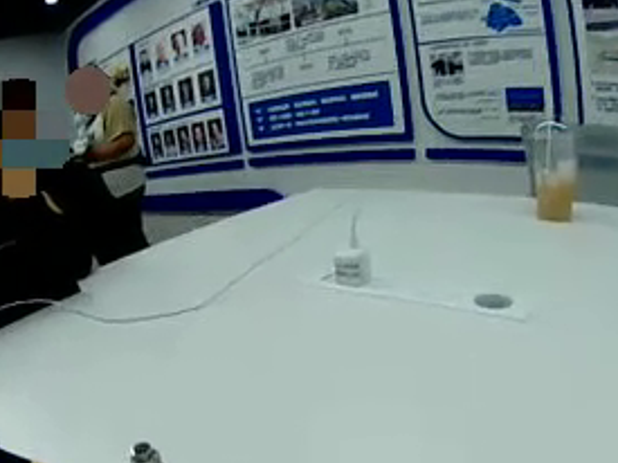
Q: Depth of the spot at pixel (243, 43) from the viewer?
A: The depth is 285.5 centimetres.
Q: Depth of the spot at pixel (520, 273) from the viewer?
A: The depth is 53.7 centimetres.
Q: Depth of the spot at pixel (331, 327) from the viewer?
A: The depth is 45.9 centimetres.
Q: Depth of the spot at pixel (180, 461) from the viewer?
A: The depth is 27.8 centimetres.
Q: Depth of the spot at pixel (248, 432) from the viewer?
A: The depth is 30.5 centimetres.
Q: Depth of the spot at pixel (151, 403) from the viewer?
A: The depth is 35.4 centimetres.
